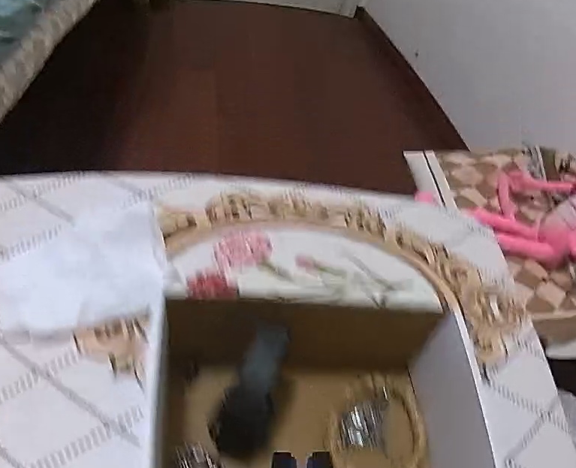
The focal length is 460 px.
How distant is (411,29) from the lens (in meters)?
1.696

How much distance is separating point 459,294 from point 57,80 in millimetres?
1438

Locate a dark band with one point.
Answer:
(252,398)

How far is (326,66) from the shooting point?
1.707m

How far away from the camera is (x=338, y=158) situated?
127.4cm

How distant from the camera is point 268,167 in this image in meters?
1.180

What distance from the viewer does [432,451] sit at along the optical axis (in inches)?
10.17

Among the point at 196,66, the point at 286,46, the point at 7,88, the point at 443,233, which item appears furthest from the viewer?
the point at 286,46

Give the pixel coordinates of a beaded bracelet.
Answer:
(380, 436)

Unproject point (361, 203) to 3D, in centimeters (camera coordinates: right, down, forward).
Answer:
(6.8, -2.9, 42.8)

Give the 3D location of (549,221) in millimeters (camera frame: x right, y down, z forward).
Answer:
(509, -50, 809)

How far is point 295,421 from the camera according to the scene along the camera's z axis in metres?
0.266

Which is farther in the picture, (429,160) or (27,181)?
(429,160)

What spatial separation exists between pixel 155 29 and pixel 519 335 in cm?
181.3

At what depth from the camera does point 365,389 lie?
0.936 ft

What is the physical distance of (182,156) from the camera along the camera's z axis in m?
1.148

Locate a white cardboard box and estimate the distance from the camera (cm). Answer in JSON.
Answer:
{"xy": [466, 406], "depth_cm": 23.5}

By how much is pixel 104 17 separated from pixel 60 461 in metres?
2.025

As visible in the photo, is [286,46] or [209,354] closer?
[209,354]

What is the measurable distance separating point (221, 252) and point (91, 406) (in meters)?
0.153
